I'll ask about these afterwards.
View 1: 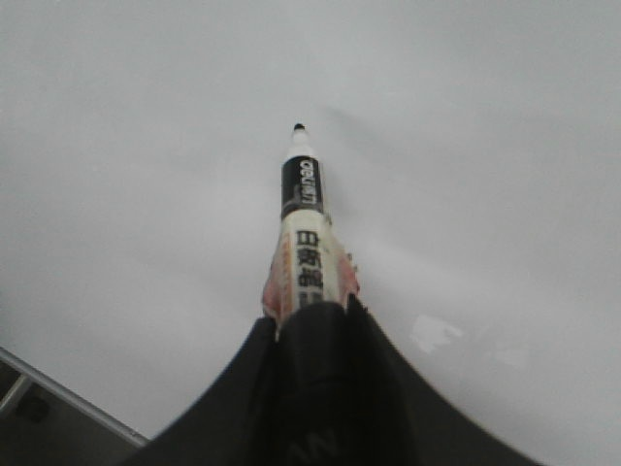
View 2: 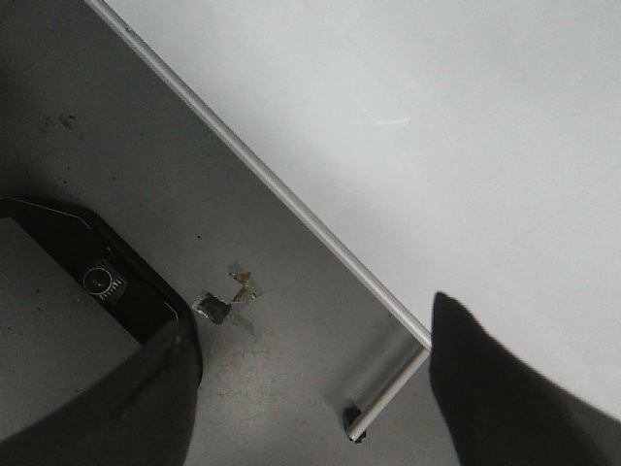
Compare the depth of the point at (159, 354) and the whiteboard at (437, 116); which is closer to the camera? The point at (159, 354).
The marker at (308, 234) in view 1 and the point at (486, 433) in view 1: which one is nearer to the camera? The point at (486, 433) in view 1.
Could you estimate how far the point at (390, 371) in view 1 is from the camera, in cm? Roughly 8.5 centimetres.
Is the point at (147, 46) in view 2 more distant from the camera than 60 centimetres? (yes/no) No.
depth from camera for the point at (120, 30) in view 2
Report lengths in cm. Roughly 44.4 centimetres.
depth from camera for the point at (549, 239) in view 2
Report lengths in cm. Roughly 33.0 centimetres.
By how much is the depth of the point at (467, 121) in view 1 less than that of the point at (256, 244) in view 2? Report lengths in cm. 90.6 centimetres.
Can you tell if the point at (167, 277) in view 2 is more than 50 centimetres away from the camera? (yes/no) Yes.
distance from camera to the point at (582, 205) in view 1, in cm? Roughly 18.8 centimetres.
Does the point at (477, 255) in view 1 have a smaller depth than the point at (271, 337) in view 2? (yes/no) Yes.
